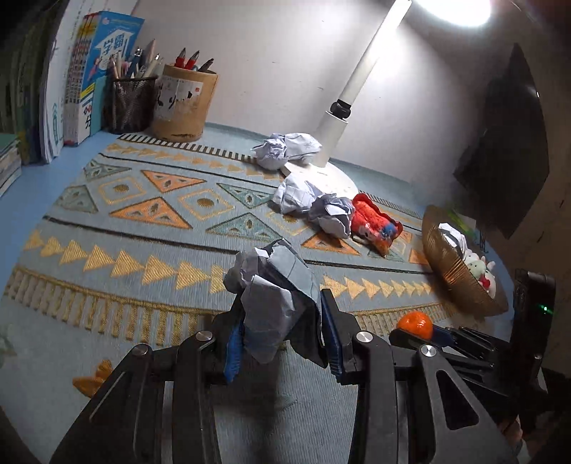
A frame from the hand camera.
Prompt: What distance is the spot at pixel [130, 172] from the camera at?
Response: Roughly 0.208 metres.

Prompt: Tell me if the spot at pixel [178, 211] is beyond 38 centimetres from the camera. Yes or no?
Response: No.

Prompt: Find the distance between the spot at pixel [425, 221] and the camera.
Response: The depth is 0.321 metres.

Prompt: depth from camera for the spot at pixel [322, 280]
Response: About 0.209 metres from the camera.

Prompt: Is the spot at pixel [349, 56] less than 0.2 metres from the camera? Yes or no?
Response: No.

